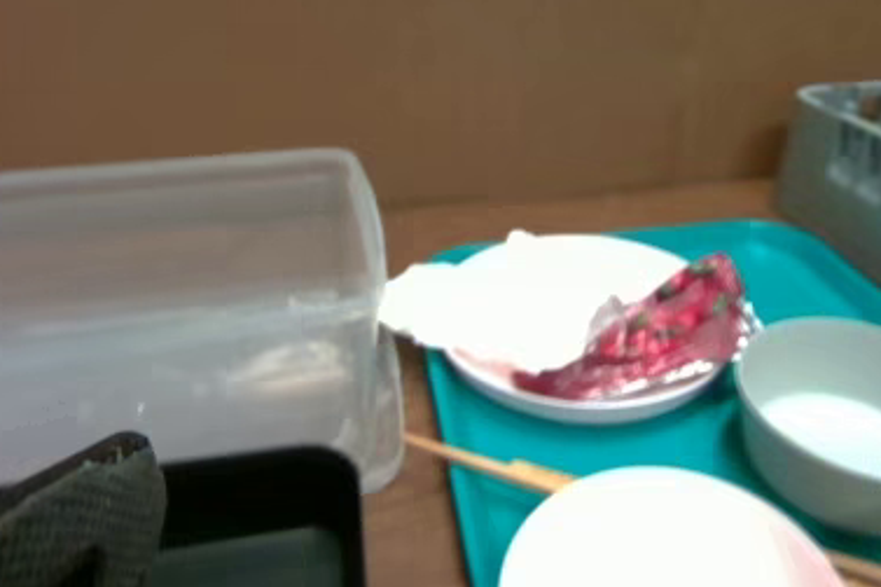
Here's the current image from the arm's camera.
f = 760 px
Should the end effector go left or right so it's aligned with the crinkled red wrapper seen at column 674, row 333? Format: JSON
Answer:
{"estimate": "right"}
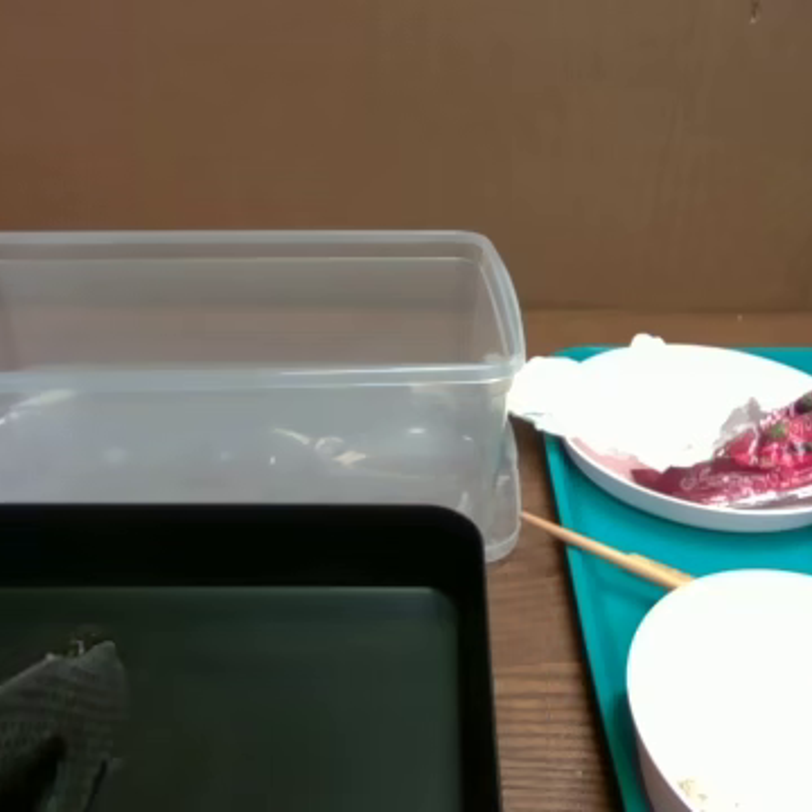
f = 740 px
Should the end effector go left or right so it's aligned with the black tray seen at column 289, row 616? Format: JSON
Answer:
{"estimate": "left"}
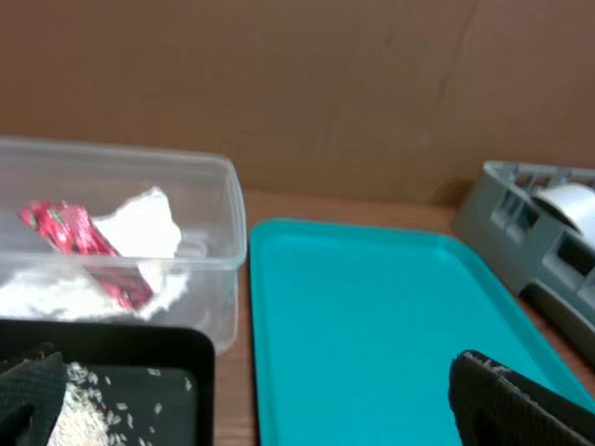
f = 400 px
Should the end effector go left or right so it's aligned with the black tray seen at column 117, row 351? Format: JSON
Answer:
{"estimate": "left"}
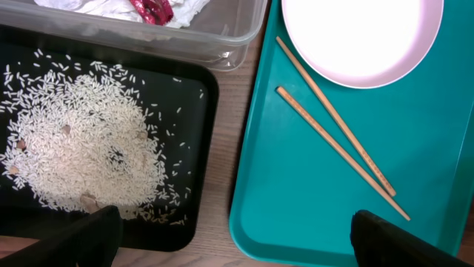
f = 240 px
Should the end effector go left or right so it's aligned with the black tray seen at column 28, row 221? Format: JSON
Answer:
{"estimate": "left"}
